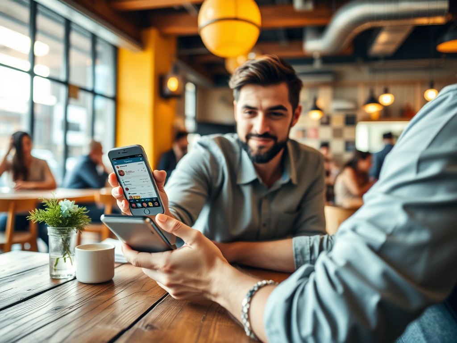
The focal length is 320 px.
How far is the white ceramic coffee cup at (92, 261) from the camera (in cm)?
90.2
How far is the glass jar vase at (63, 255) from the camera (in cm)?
94.7
